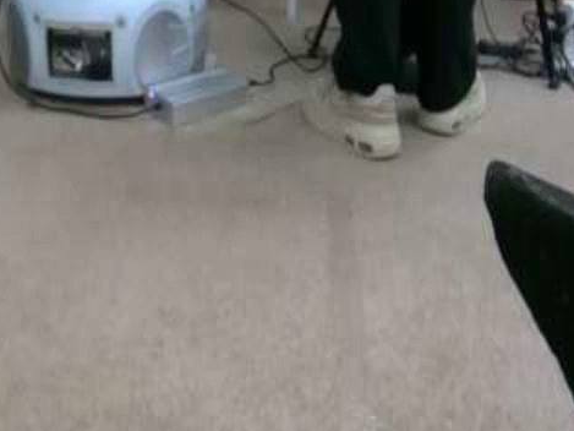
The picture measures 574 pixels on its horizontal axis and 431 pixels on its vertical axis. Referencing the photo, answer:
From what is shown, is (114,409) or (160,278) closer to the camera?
(114,409)

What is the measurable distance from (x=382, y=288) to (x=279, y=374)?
0.801ft

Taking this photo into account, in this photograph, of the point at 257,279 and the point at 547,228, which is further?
the point at 257,279

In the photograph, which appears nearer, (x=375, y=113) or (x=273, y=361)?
(x=273, y=361)

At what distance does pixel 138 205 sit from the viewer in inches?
43.96

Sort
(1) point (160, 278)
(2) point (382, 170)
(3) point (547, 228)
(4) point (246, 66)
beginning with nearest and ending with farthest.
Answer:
(3) point (547, 228) < (1) point (160, 278) < (2) point (382, 170) < (4) point (246, 66)

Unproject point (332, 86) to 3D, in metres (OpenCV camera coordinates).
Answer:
(0.100, -0.222, 1.407)

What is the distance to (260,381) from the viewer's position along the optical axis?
79.6 cm

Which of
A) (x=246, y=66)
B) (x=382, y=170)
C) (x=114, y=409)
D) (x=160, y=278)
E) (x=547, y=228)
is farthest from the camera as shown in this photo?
(x=246, y=66)

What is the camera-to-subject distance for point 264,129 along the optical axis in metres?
1.42

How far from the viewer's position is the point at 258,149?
1338 mm

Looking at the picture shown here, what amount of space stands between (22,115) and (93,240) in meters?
0.53

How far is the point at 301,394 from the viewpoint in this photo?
0.79 meters

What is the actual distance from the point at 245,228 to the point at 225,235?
4.4cm

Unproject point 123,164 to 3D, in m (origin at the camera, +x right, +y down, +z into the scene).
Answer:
(-0.348, -0.079, 1.236)

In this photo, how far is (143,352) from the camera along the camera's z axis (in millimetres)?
814

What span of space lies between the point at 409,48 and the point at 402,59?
74mm

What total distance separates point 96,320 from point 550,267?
32.42 inches

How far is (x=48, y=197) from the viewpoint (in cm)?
110.4

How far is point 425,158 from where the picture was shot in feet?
4.48

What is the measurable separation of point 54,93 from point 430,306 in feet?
3.20

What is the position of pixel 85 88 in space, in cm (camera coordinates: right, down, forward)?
(-49.3, -23.2, 140.8)

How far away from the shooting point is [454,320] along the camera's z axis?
93.9 cm
